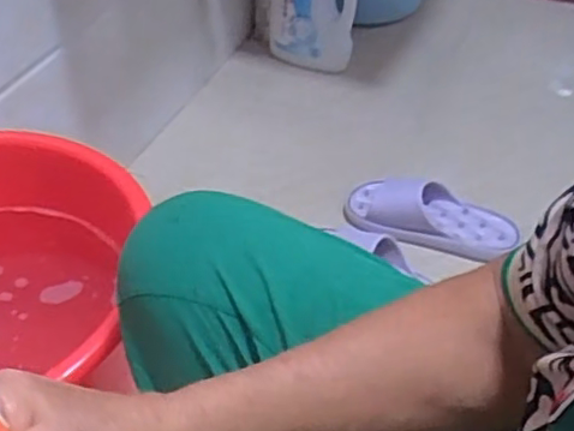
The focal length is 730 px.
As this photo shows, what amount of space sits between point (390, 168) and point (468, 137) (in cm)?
18.1

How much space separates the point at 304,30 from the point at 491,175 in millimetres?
452

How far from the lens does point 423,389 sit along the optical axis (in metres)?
0.376

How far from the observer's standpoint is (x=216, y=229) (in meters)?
0.460

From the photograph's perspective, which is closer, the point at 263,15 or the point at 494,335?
the point at 494,335

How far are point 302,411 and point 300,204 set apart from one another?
92.2 centimetres

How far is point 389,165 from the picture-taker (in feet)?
4.445

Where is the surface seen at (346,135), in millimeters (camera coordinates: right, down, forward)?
(109, -149, 1355)

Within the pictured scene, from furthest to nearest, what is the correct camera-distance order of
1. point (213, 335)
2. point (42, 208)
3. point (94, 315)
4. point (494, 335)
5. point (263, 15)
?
point (263, 15)
point (42, 208)
point (94, 315)
point (213, 335)
point (494, 335)

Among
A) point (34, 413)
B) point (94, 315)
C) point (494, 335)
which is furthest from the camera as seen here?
point (94, 315)

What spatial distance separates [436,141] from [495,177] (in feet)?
0.418

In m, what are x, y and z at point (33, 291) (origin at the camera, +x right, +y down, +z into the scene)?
(-0.249, 0.074, 0.696)

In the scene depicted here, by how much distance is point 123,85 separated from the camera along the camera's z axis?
1159 millimetres

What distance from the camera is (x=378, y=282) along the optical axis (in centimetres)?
46.6

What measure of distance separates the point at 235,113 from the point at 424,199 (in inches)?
15.82

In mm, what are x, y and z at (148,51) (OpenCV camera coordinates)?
(-228, -269, 1178)

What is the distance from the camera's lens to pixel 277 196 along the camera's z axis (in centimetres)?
127.3

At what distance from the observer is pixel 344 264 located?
47.0 centimetres

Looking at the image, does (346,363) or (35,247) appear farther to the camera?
(35,247)

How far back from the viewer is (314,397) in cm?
36.2

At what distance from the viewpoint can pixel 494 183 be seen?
4.474 feet

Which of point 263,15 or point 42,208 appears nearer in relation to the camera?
point 42,208

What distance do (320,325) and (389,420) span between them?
0.081 metres
